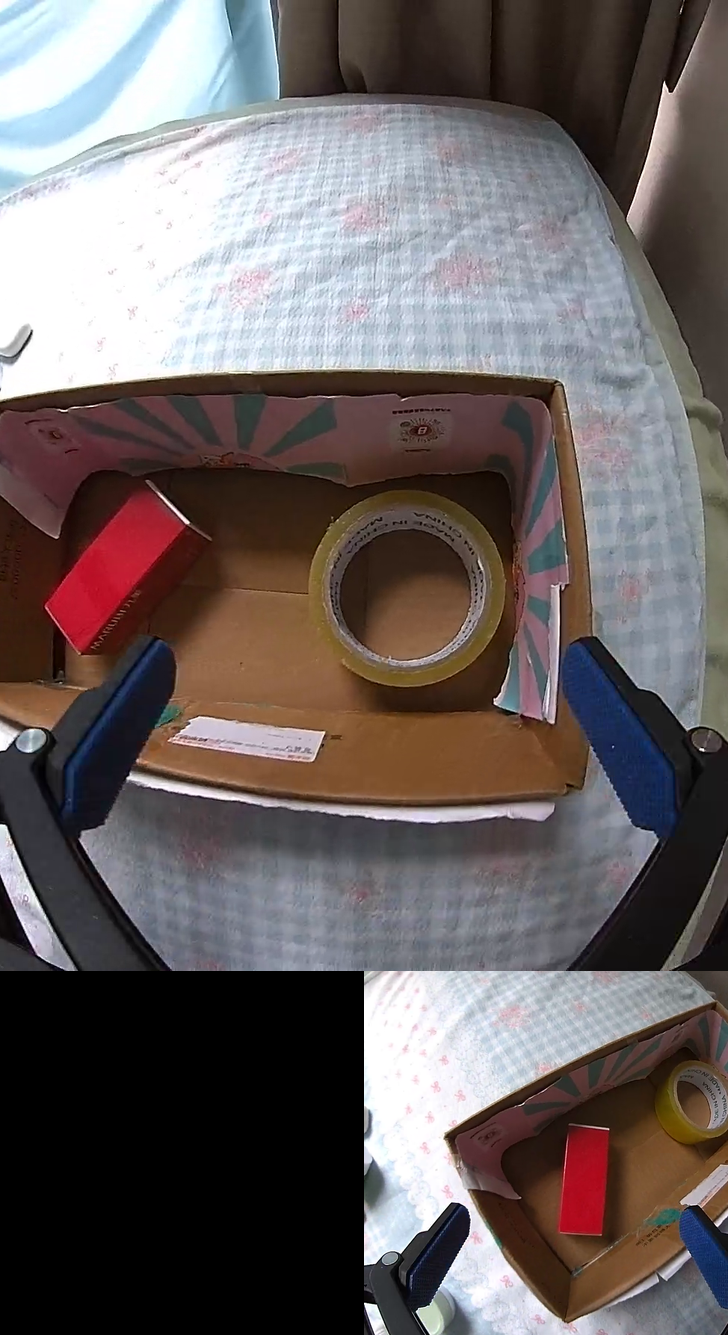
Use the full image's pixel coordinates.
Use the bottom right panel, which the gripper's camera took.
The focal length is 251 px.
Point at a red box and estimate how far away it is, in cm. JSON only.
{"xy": [584, 1179], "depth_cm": 22.7}
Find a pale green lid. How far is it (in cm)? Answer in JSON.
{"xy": [435, 1312], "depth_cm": 18.6}
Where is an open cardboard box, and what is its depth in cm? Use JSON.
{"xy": [656, 1264], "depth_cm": 16.3}
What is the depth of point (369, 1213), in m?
0.234
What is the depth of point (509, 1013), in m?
0.307
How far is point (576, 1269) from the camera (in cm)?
24.0
